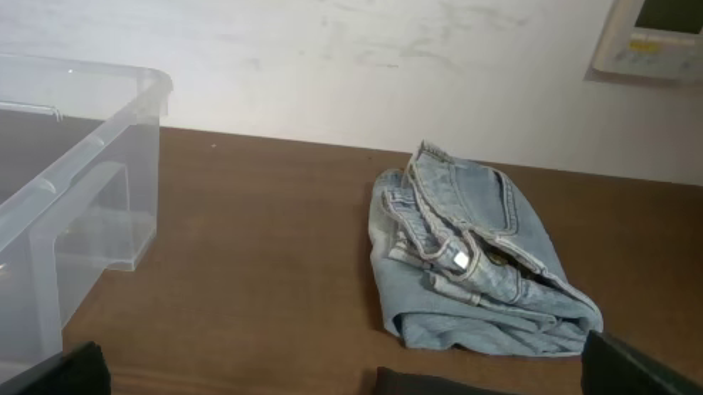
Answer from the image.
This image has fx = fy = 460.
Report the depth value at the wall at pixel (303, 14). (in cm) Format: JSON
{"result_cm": 54.7}
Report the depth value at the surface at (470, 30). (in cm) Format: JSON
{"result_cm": 56.5}
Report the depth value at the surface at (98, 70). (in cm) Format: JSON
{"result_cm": 34.3}
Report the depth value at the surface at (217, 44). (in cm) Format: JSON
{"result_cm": 55.9}
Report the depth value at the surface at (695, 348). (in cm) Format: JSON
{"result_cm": 37.7}
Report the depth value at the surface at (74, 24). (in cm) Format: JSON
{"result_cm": 53.8}
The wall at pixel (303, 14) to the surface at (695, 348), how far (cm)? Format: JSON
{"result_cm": 50.1}
